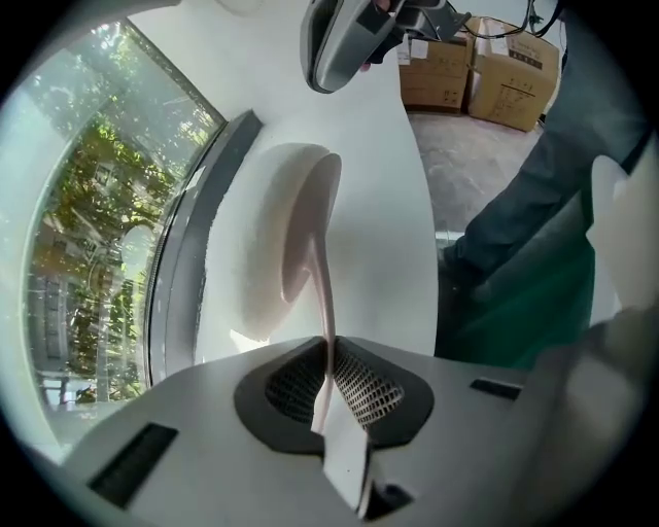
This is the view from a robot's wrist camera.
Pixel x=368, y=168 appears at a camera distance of 6.2 in.
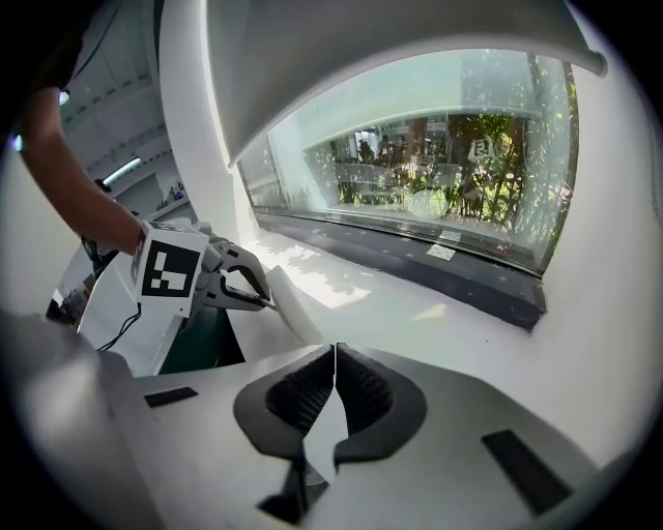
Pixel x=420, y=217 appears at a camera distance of 13.1 in.
